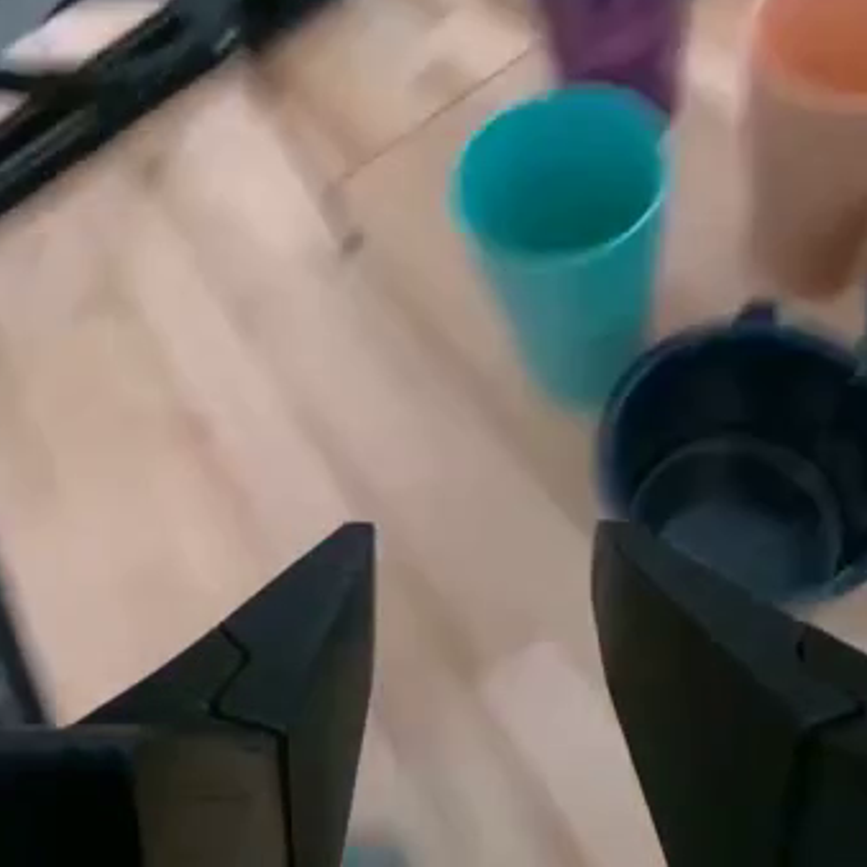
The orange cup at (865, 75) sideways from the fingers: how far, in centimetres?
Looks like 16.6 centimetres to the right.
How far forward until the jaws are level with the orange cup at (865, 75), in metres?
Roughly 0.258 metres.
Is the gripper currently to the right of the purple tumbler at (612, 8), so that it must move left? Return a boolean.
false
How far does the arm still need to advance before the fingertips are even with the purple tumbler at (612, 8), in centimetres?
I'd say 30.4 centimetres.
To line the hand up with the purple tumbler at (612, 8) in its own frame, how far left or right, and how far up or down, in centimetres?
Shift 7.3 centimetres to the right and 9.5 centimetres up.
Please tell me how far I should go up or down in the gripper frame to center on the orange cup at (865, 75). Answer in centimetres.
For the arm to point straight at the orange cup at (865, 75), its up/down shift in the end effector's frame is 6.7 centimetres up.
